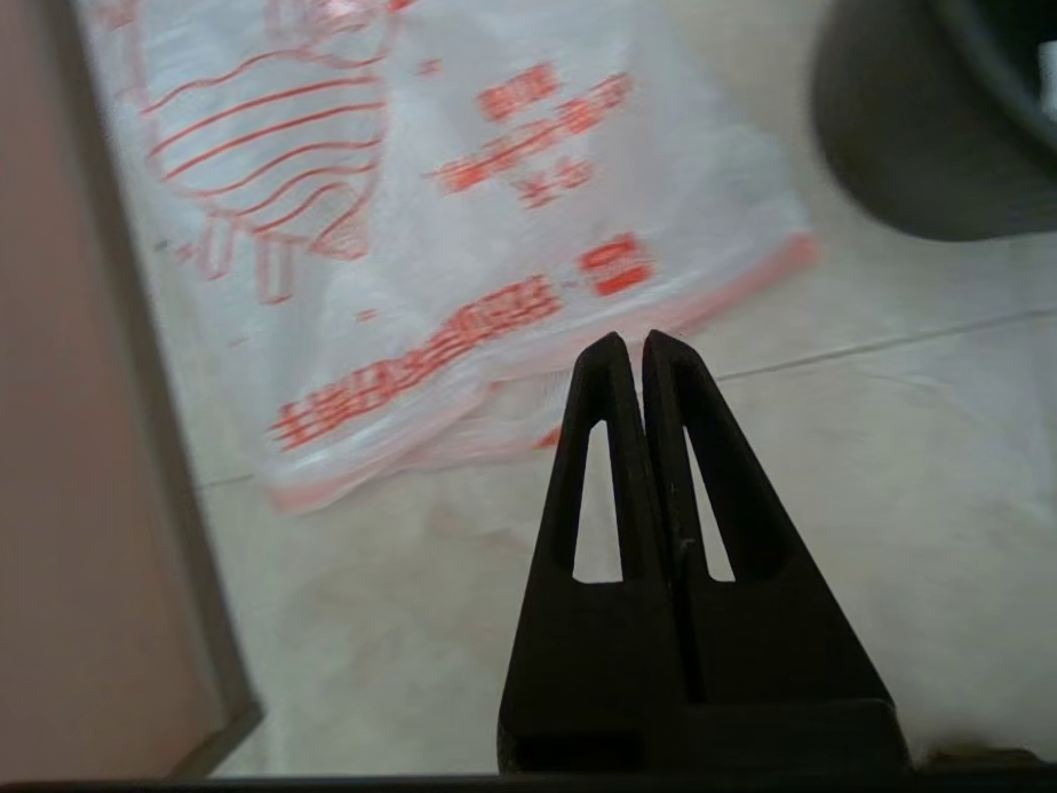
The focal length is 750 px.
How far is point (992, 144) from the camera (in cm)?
24.8
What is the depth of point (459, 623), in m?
0.548
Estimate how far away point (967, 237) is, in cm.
45.7
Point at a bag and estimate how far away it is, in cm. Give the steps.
Location: (460, 182)
Edges: (171, 246), (721, 97)
Apparent span = √((721 − 171)² + (246 − 97)²) = 570 px
True span ≈ 33.7 cm
Depth = focal length × true span ÷ apparent span = 750 × 33.7 ÷ 570 = 44.3 cm
